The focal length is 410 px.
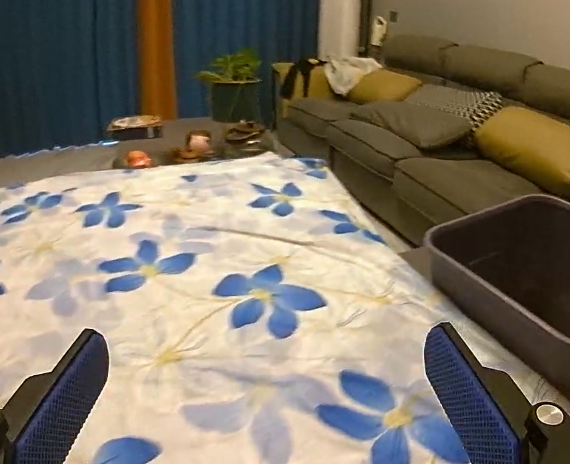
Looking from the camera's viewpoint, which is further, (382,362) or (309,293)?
(309,293)

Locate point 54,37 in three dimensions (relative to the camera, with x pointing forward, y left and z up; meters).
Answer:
(2.464, 1.738, 1.476)

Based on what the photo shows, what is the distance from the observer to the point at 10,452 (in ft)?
0.187

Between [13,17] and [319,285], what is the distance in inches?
128.32

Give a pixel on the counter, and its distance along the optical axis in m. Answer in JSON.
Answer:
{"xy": [152, 332], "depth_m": 0.314}

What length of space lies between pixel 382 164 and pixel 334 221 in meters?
1.304

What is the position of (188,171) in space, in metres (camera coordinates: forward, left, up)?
(0.641, 0.156, 0.097)

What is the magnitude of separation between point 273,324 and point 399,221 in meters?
1.463

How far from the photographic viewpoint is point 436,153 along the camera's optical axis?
1.747 meters

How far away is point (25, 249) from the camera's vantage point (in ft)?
1.339

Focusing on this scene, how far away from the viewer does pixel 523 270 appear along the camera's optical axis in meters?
0.471

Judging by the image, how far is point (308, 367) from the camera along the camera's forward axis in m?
0.291

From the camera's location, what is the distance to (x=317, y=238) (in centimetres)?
45.8

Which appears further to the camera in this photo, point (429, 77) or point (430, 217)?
point (429, 77)

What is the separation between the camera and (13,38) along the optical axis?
2.327 metres

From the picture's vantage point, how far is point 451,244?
41.5cm

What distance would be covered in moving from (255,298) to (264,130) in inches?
29.92

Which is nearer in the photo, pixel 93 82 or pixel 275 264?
pixel 275 264
